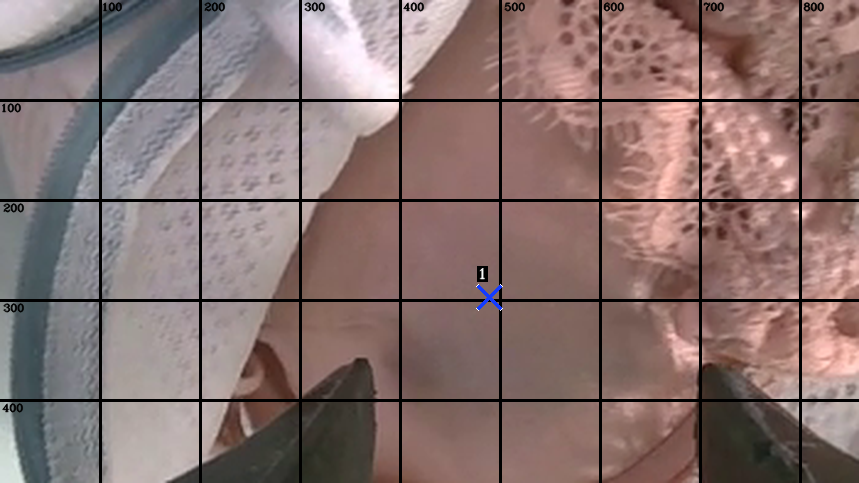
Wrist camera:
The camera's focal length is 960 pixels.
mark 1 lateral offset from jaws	7mm to the left
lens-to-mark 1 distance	168mm
